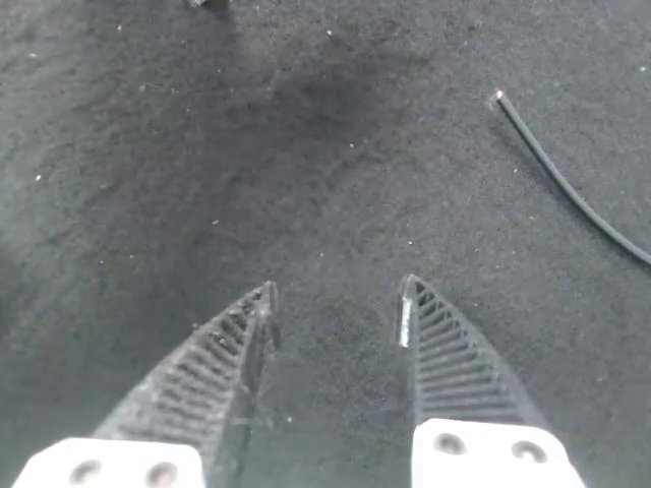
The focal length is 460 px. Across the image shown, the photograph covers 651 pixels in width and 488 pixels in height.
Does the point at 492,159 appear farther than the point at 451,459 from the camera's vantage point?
Yes

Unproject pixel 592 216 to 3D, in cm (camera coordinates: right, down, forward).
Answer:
(9.4, -0.7, 16.0)

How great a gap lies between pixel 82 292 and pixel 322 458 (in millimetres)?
91

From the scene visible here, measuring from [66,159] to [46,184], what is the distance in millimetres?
11

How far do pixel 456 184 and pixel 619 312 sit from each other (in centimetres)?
7.0

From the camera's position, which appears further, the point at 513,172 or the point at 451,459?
the point at 513,172

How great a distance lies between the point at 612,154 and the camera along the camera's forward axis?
0.558 ft

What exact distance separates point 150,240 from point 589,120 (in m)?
0.164

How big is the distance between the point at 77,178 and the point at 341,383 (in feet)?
0.361

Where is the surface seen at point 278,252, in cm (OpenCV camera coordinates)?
(-1.4, 0.5, 15.4)

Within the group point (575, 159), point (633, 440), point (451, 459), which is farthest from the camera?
point (575, 159)

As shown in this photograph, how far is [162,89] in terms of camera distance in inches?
6.45

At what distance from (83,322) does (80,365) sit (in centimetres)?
1.3

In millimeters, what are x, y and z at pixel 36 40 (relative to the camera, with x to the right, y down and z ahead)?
(-101, -70, 165)

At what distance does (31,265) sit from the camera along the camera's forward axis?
5.82 inches

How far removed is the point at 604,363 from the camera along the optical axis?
6.01 inches

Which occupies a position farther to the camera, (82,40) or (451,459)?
(82,40)

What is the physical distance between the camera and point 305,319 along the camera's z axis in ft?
0.491

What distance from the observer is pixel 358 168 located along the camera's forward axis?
16.2 cm

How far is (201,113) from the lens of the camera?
16.3 cm

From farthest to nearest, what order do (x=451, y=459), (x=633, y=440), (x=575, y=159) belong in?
(x=575, y=159) → (x=633, y=440) → (x=451, y=459)

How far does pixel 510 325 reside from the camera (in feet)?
0.503

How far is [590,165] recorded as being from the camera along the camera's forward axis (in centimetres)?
16.9
